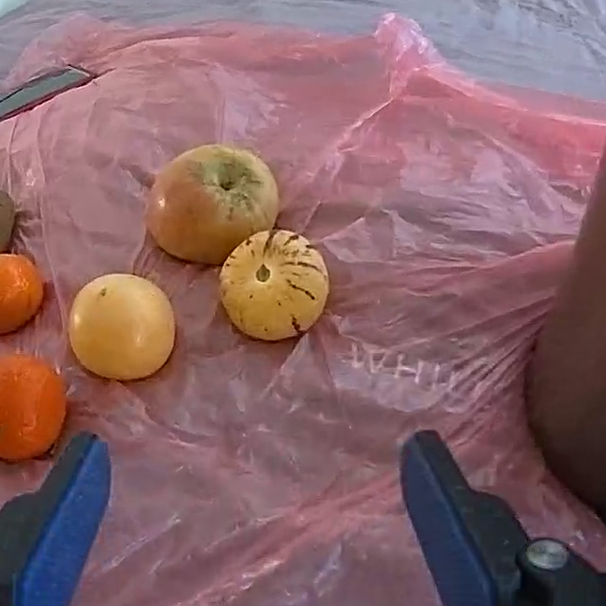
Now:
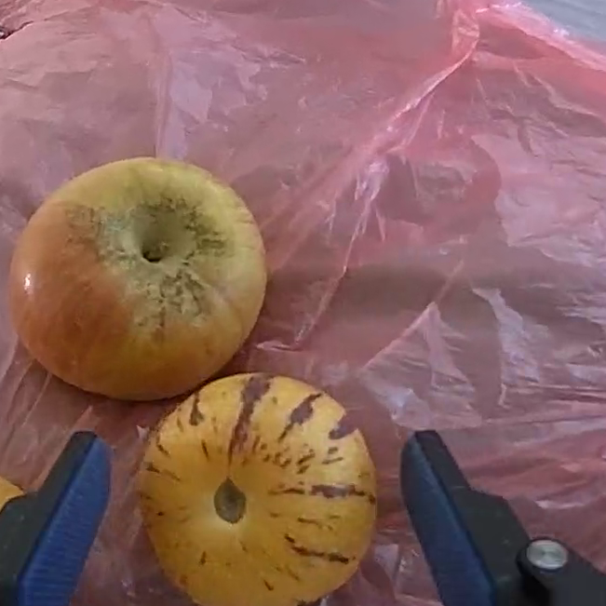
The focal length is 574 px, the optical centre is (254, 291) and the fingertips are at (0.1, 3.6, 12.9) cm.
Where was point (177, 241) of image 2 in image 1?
[238, 180]
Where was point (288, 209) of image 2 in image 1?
[290, 177]
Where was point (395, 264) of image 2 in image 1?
[344, 202]
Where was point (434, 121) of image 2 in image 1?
[374, 136]
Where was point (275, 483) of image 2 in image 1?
[282, 260]
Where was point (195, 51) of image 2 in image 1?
[237, 95]
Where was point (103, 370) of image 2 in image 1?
[200, 237]
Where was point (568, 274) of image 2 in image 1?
[433, 202]
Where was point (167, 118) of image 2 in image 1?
[223, 132]
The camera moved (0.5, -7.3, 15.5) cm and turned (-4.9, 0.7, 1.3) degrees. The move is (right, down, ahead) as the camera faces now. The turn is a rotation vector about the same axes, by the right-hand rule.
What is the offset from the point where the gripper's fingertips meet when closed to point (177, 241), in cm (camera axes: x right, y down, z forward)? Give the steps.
Same point in image 1: (238, 180)
Lens distortion: small
With the camera's turn undone = (238, 180) rotated by (4.9, -0.7, -1.3) degrees = (227, 129)
Shift in y = 129 - 241 = -112 px
Pixels from centre = 129 - 291 = -162 px
Depth = (focal length * move down - pixels from centre * move ahead) / shift = (574 * (-7.3) - (-162) * 15.5) / (-112) = (-4190.2 - (-2511)) / (-112) = -1679.2 / (-112) = 15.0 cm
Right of the camera = (x - centre x) * depth / focal length = (177 - 254) * 15.0 / 574 = -2.0 cm
Down from the camera = (y - centre y) * depth / focal length = (241 - 291) * 15.0 / 574 = -1.3 cm
Offset = (right, down, depth) - fingertips = (-2.0, -1.3, 15.0) - (0.1, 3.6, 12.9) = (-2.1, -4.9, 2.1) cm
Would the fingertips close on that exact spot? no
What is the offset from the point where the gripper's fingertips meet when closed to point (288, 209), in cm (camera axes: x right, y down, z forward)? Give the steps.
Same point in image 1: (290, 177)
Lens distortion: small
With the camera's turn undone = (290, 177) rotated by (4.9, -0.7, -1.3) degrees = (280, 124)
Shift in y = 124 - 209 = -85 px
Pixels from centre = 124 - 291 = -167 px
Depth = (focal length * move down - pixels from centre * move ahead) / shift = (574 * (-7.3) - (-167) * 15.5) / (-85) = (-4190.2 - (-2588.5)) / (-85) = -1601.7 / (-85) = 18.8 cm
Right of the camera = (x - centre x) * depth / focal length = (288 - 254) * 18.8 / 574 = 1.1 cm
Down from the camera = (y - centre y) * depth / focal length = (209 - 291) * 18.8 / 574 = -2.7 cm
Offset = (right, down, depth) - fingertips = (1.1, -2.7, 18.8) - (0.1, 3.6, 12.9) = (1.0, -6.3, 5.9) cm
Would the fingertips close on that exact spot? no
